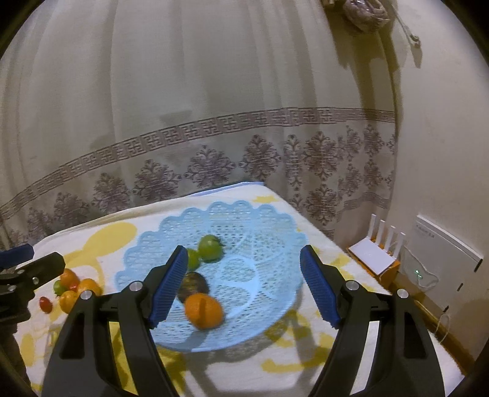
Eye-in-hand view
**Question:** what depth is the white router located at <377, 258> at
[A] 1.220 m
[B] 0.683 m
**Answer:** B

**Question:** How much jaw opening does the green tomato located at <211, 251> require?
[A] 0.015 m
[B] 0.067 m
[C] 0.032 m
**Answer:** C

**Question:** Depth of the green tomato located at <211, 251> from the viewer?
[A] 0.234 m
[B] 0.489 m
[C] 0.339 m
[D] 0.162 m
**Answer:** A

